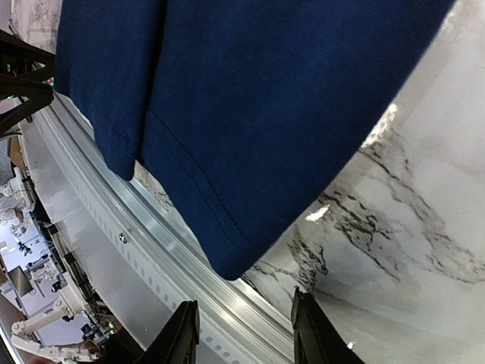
Work out how the tool tip must move in its own frame to touch the navy cloth at 270,91. Reply in plain English.
Head 9 millimeters to the right, 79 millimeters up and 14 millimeters forward.
